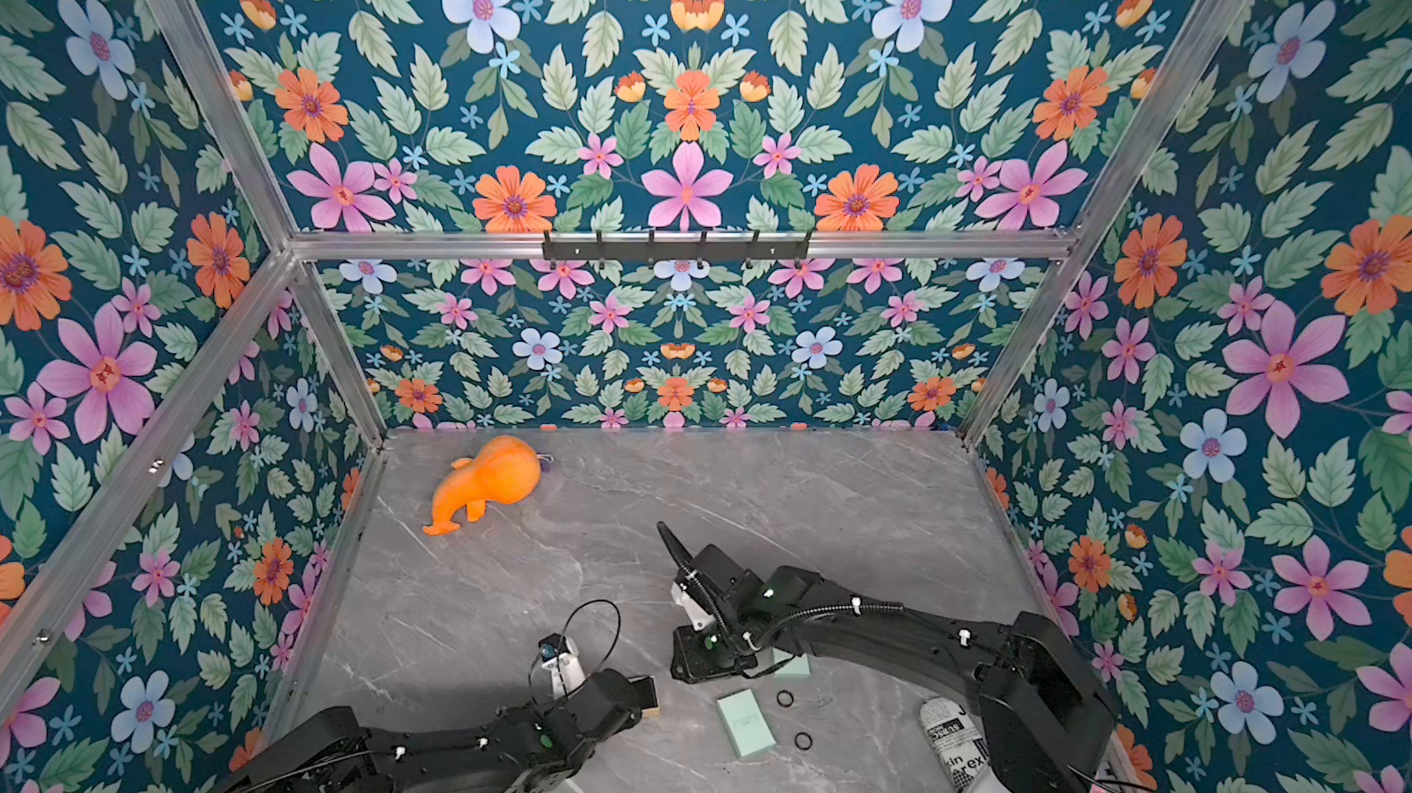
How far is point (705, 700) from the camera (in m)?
0.896
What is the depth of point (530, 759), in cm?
60.4
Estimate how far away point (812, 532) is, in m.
1.082
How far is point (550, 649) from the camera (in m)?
0.798
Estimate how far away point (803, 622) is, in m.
0.591
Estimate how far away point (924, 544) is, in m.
1.072
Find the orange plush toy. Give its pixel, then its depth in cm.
(507, 470), 108.3 cm
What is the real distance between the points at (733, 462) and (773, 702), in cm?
46.4
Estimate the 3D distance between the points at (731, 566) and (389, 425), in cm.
86.0
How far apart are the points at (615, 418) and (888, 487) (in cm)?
53.4
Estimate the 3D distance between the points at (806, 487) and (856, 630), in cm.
61.7
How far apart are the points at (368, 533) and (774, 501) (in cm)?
72.0
